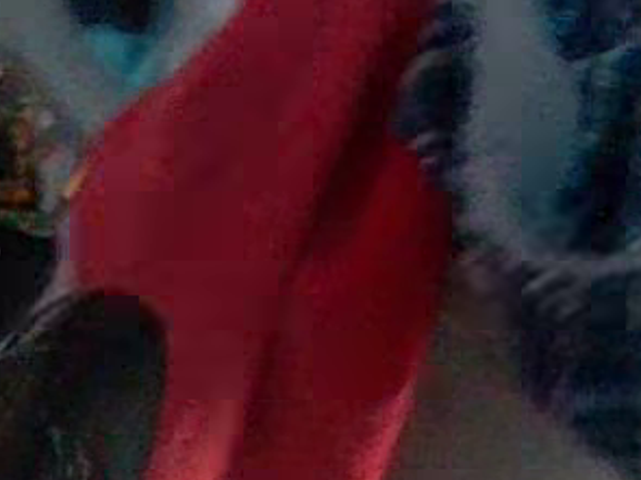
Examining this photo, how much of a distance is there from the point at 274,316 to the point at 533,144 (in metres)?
0.078

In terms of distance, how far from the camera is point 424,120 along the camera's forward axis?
0.126 m

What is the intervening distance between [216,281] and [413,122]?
0.053 meters

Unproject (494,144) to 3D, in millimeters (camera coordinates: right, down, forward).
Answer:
(19, -10, 96)

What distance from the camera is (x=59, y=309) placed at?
0.302 ft

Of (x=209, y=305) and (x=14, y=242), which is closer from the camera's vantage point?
(x=209, y=305)

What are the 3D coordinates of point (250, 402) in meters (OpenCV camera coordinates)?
(-0.014, 0.033, 0.180)

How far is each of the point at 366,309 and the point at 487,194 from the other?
0.067 metres

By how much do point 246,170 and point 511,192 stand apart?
71 millimetres

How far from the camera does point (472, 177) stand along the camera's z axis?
95 millimetres

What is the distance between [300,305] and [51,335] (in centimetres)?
7.9

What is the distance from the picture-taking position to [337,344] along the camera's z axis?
16.2cm

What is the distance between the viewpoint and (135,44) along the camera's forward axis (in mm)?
221

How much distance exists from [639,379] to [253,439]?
112 mm

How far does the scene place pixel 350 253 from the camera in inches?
6.00

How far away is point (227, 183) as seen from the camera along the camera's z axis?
15.8 centimetres

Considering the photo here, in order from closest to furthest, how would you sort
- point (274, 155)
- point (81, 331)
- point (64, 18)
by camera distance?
point (81, 331)
point (274, 155)
point (64, 18)

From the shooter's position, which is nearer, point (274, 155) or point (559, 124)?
point (559, 124)

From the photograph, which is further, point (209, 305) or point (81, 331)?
point (209, 305)

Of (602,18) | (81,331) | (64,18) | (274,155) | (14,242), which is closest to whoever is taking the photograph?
(81,331)

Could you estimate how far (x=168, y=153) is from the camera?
0.161 metres

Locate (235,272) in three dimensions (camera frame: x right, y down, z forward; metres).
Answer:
(-0.015, 0.006, 0.160)

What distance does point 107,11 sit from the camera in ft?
0.734
